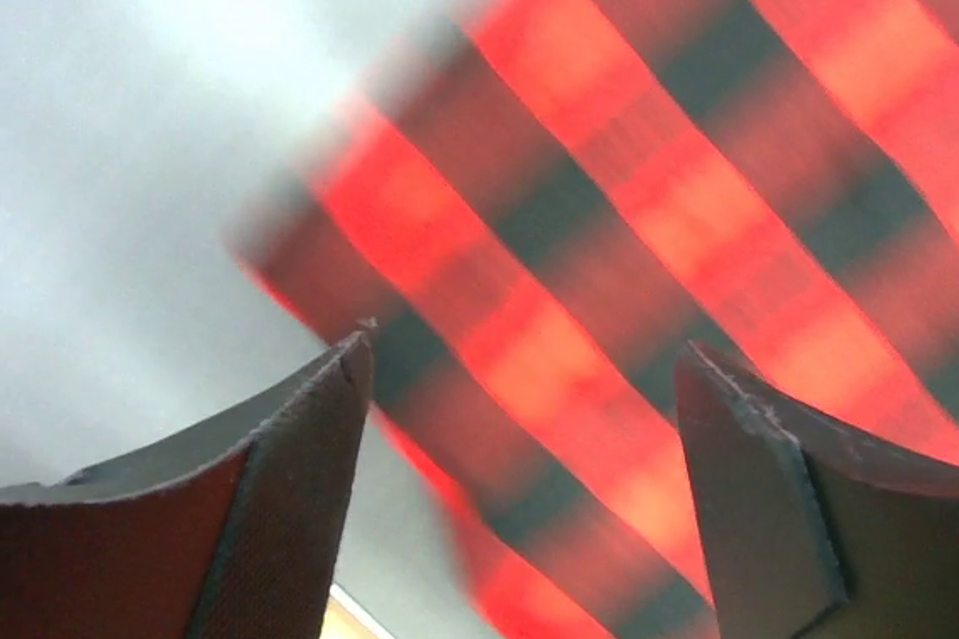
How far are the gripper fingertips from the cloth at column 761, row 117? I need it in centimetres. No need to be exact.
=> 13 centimetres
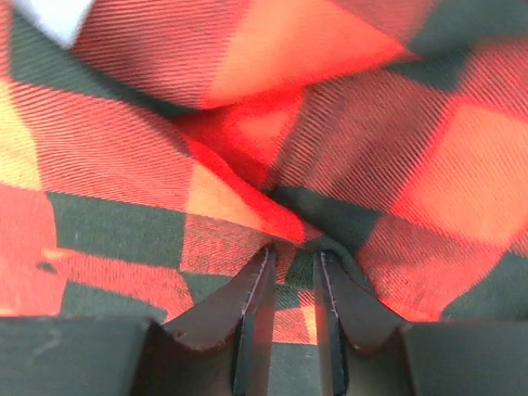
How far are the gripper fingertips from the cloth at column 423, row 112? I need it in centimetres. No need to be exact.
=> 6 centimetres
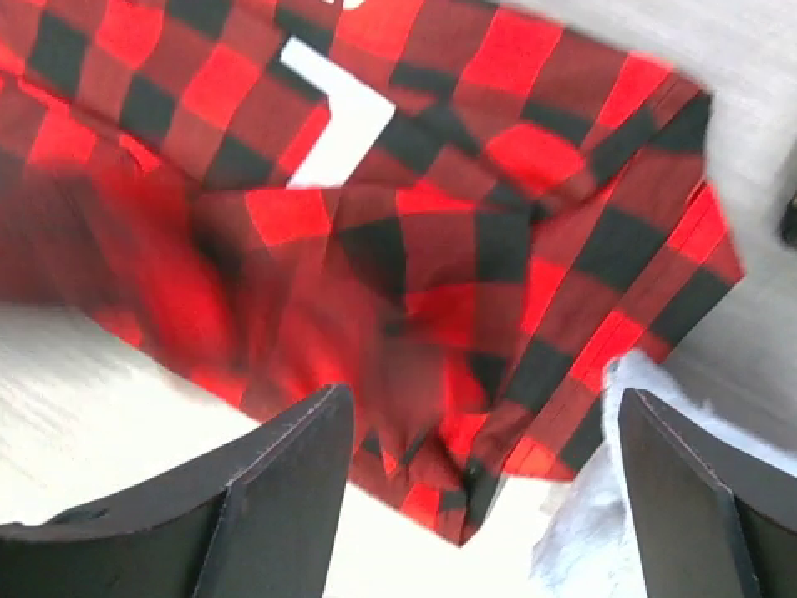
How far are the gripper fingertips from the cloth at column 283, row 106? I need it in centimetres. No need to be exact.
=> 27 centimetres
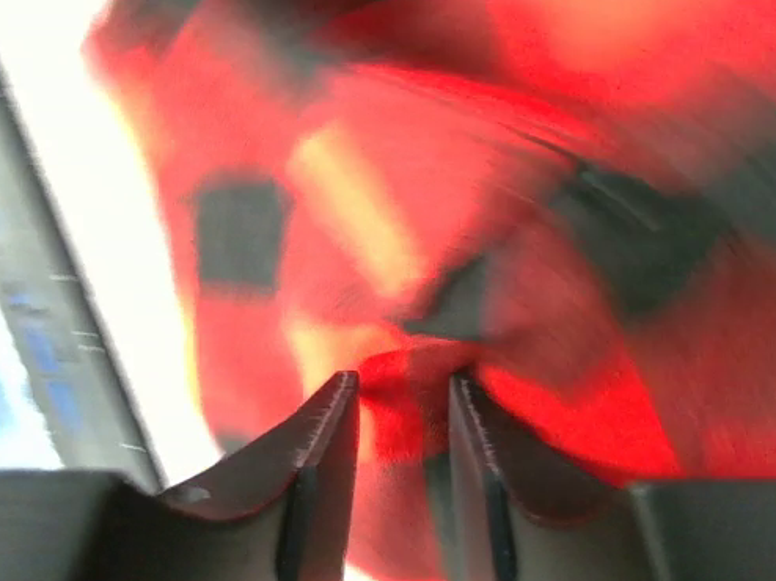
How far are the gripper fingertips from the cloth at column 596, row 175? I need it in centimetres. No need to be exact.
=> 7 centimetres
